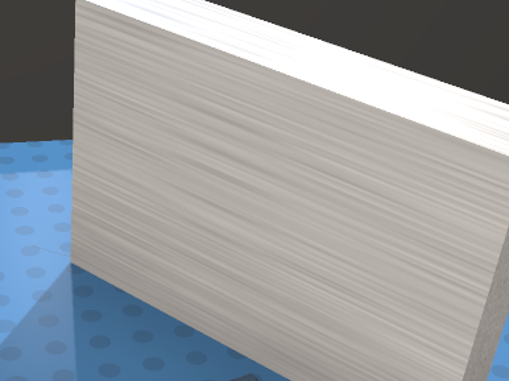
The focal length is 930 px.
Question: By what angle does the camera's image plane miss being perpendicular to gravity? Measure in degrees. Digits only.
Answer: 61

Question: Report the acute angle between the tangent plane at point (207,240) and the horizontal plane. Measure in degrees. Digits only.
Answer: 90

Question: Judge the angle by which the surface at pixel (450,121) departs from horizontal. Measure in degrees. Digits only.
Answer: 0

